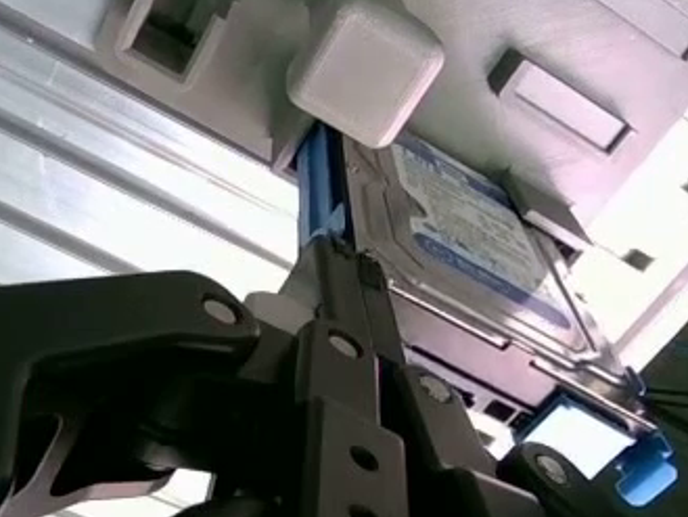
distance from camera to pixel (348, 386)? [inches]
4.4 inches.
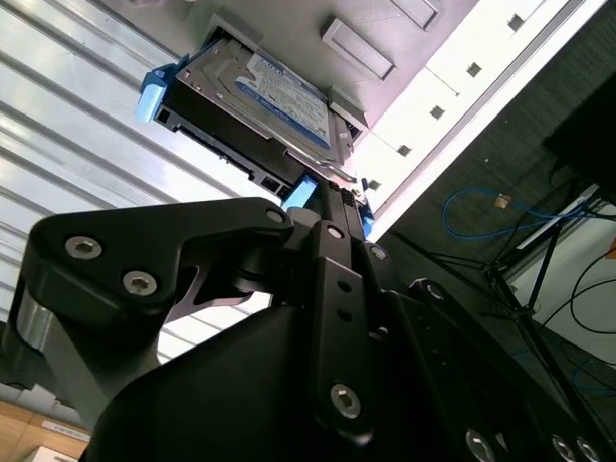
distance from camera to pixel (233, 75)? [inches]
7.8 inches.
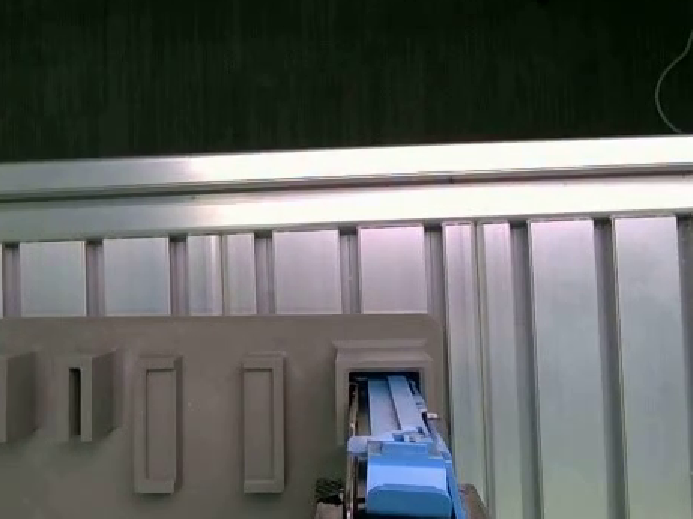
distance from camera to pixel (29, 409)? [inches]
10.3 inches.
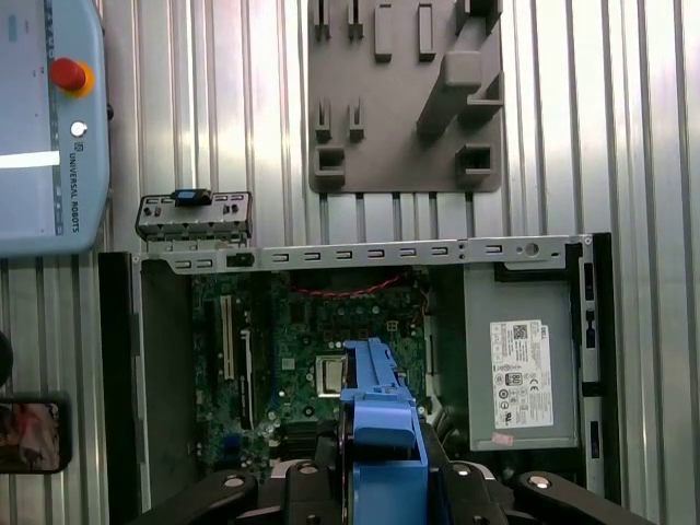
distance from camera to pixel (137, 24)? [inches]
18.8 inches.
